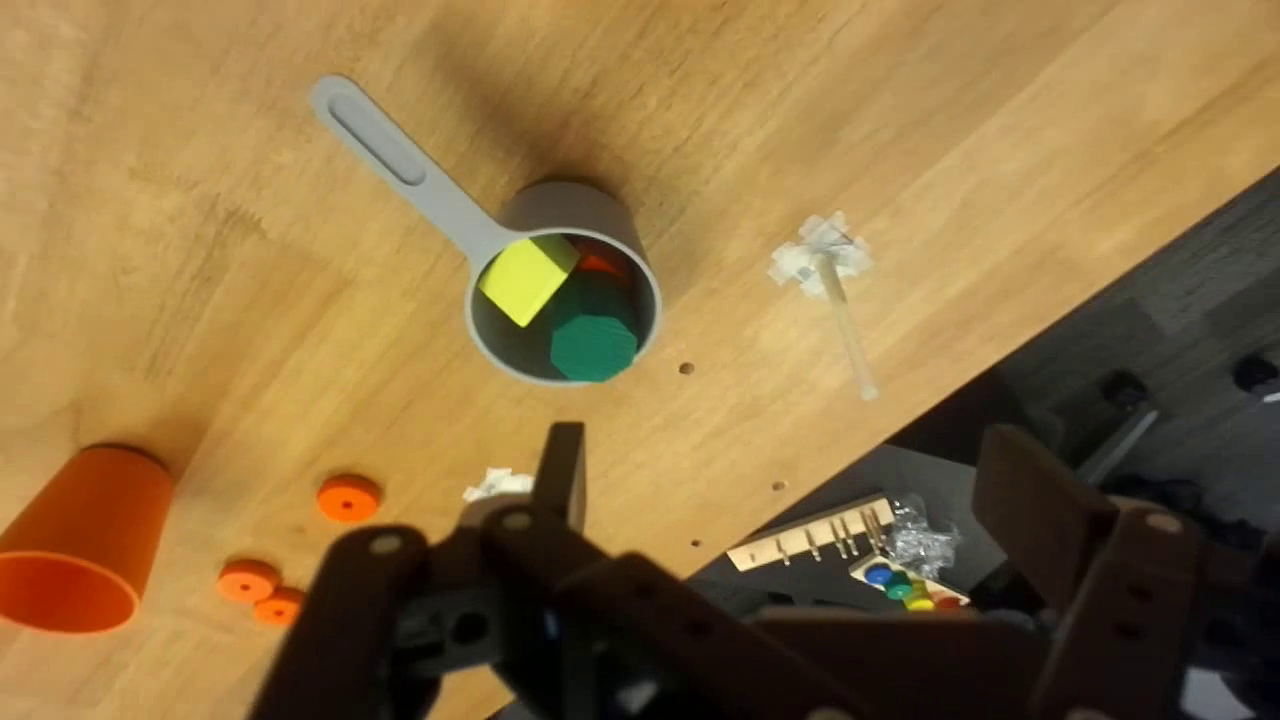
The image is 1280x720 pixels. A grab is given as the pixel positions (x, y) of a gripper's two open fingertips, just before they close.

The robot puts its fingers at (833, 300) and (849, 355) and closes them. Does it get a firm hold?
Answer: No

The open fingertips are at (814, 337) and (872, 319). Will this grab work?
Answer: Yes

